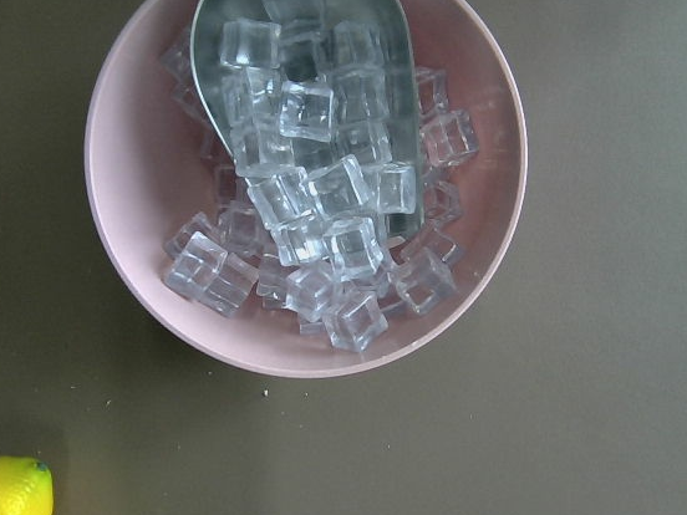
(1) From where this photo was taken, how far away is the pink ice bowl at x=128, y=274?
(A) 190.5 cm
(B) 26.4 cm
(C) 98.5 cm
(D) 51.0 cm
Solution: (B)
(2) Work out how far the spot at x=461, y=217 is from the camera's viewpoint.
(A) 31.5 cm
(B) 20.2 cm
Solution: (A)
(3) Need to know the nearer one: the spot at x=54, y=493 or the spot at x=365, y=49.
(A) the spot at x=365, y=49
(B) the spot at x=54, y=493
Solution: (A)
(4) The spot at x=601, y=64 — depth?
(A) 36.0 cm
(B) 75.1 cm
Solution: (A)
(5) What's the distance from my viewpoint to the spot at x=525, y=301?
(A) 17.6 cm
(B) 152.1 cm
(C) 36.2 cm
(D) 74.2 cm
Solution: (C)
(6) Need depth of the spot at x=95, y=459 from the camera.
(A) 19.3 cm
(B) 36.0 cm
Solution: (B)
